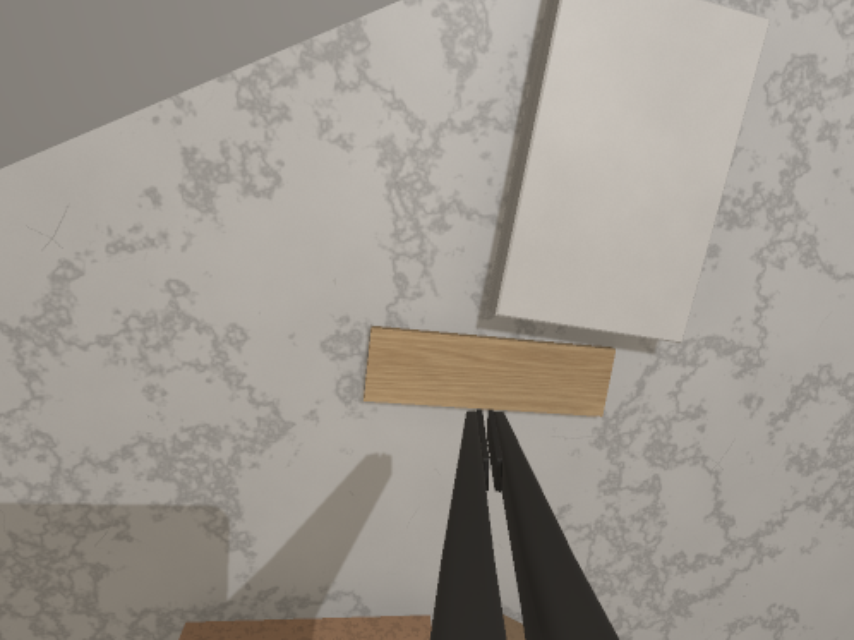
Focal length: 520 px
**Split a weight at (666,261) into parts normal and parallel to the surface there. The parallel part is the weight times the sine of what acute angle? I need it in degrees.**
~0 deg

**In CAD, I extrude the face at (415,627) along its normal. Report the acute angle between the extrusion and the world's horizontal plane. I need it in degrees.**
~0 deg

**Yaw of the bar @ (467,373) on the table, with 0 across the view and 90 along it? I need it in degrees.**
~7 deg

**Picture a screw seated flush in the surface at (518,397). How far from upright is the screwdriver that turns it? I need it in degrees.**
~0 deg

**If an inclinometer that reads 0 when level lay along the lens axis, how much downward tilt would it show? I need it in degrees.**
~75 deg

